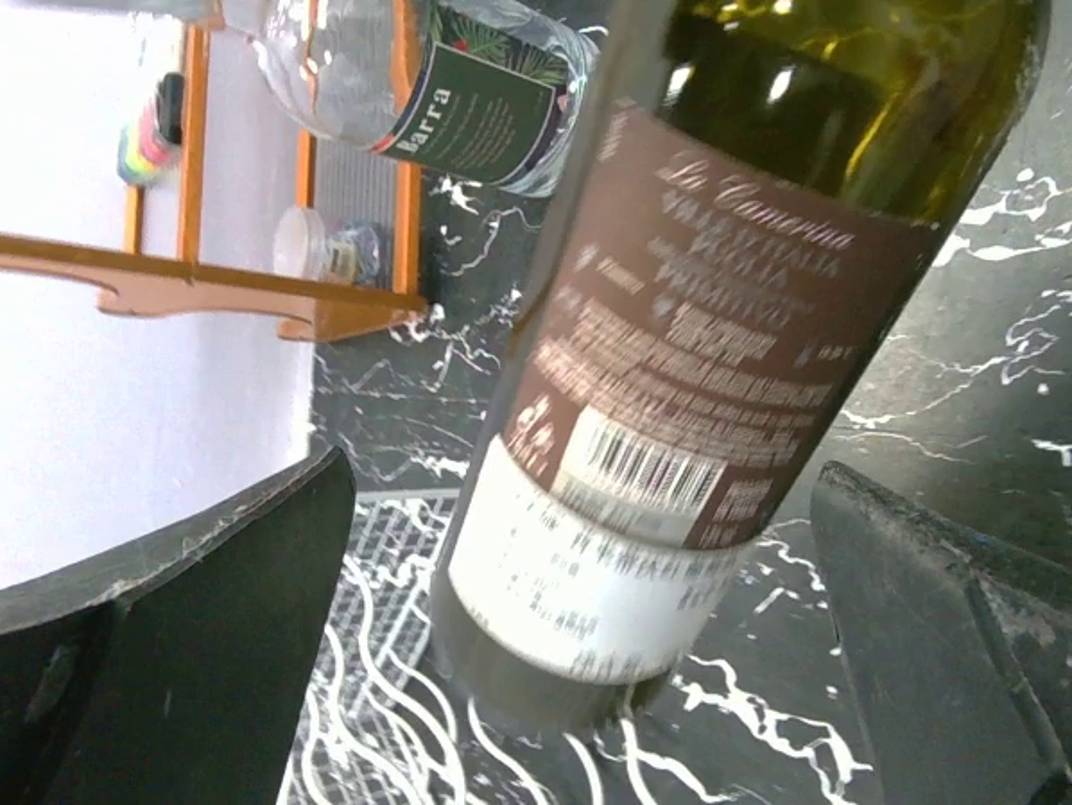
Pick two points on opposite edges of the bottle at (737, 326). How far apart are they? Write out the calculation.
True size ~ 6.8 cm
Opposite edges: (534, 262), (864, 366)
Size in the image = sqrt((864 - 534)**2 + (366 - 262)**2) = 346 px
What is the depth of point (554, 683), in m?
0.176
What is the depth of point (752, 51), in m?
0.124
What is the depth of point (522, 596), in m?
0.173
